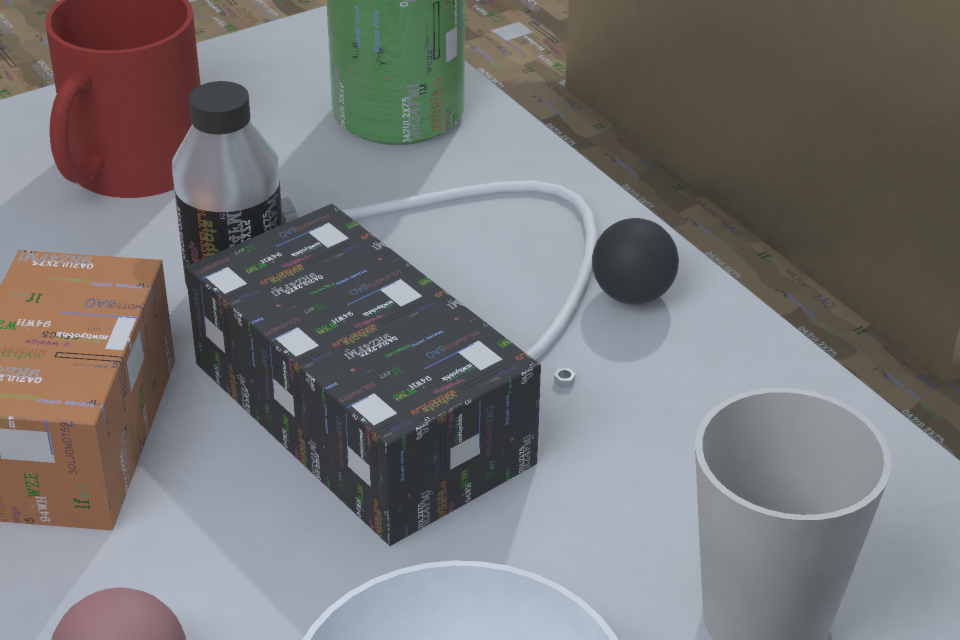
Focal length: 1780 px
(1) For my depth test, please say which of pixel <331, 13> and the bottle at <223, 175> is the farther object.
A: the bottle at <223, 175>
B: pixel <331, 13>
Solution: B
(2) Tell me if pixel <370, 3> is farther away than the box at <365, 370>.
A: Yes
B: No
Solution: A
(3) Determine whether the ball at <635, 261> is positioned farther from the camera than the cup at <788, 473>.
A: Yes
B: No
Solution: A
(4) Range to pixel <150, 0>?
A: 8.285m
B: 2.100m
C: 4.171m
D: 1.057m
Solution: D
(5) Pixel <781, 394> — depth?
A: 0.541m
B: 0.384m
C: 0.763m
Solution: C
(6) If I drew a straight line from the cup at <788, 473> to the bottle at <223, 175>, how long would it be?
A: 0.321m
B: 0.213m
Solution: A
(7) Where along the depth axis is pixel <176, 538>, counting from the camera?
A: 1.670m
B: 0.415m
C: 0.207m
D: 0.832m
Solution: D
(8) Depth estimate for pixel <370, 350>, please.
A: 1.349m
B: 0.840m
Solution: B
